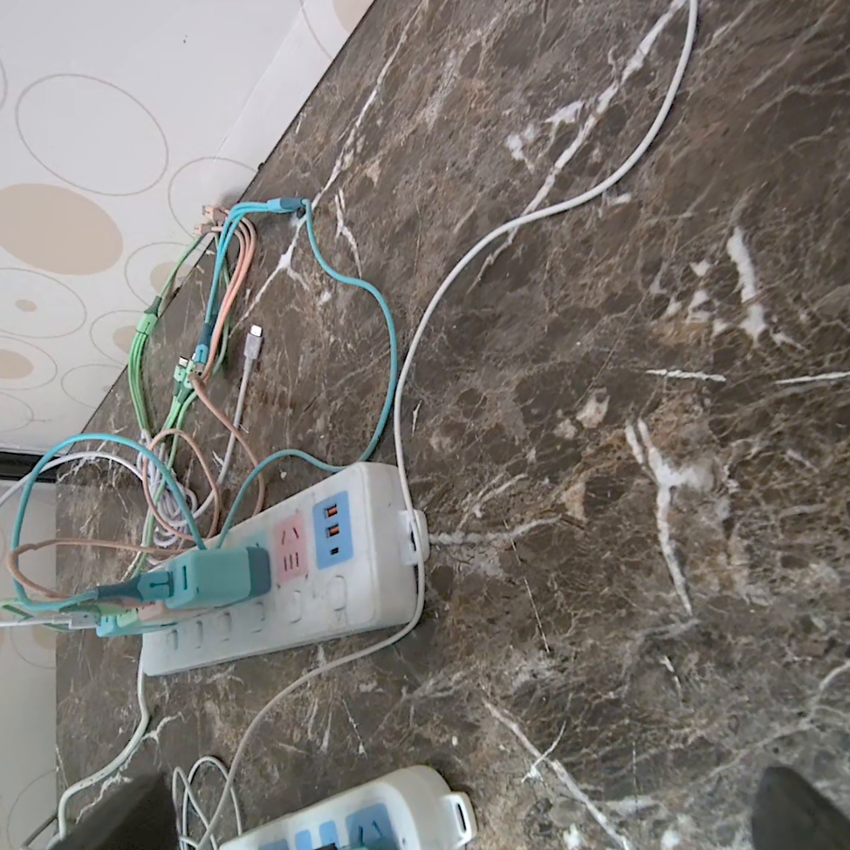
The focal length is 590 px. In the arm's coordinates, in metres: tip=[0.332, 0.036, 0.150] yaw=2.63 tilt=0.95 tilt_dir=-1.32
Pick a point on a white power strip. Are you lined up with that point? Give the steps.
White power strip: pixel (334, 536)
Spot straight below the gripper: (749, 682)
Offset right in the image ~ -0.191 m
Offset up in the image ~ 0.051 m
Image right, in the arm's axes = (cos(yaw), sin(yaw)) = (cos(2.63), sin(2.63)) = (-0.872, 0.490)
Image up, in the arm's axes = (-sin(yaw), cos(yaw)) = (-0.490, -0.872)
Move = offset right * image right + offset up * image up = -0.191 * (-0.872, 0.490) + 0.051 * (-0.490, -0.872) = (0.142, -0.138) m
Target = tip + move = (0.332, 0.036) + (0.142, -0.138) = (0.474, -0.102) m
Distance to move = sqrt(0.142**2 + (-0.138)**2) = 0.198 m
Lined up (within 0.02 m)? 0.198 >= 0.02, so no
